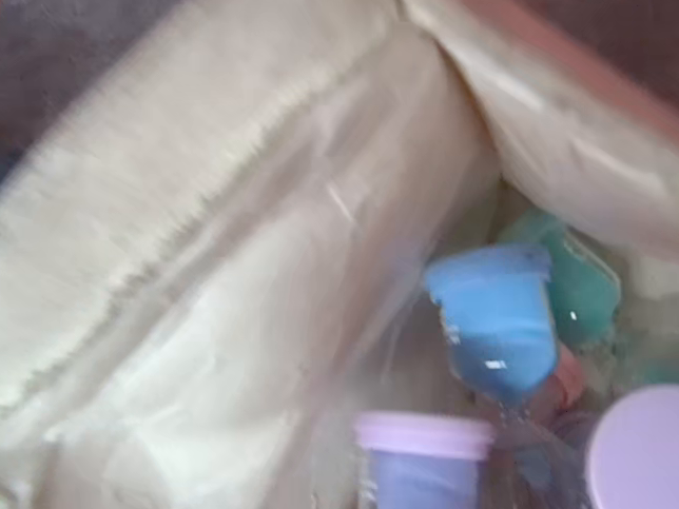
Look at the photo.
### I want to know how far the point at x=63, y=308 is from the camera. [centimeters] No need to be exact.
12 centimeters.

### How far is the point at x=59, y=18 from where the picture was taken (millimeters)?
456 millimeters.

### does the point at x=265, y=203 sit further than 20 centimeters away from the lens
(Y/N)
N.

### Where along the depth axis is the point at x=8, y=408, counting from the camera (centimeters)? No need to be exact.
13 centimeters.

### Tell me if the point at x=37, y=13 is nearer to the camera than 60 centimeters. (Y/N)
Y.

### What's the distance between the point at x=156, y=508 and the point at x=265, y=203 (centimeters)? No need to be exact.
9 centimeters.

